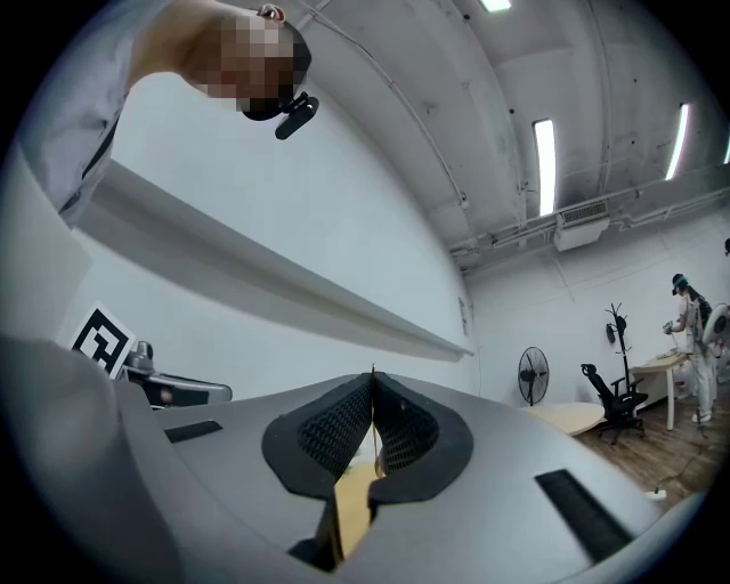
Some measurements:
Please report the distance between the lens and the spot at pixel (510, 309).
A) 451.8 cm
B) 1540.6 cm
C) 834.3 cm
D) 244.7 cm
D
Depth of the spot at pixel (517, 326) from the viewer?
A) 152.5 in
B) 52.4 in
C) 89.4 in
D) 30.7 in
C
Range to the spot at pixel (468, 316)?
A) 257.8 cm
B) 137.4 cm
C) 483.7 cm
A
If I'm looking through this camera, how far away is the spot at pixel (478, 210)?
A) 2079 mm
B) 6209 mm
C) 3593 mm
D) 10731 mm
A
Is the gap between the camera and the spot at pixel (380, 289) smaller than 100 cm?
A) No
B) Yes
B
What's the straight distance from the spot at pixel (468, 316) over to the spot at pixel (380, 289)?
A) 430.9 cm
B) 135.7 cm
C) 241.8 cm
C
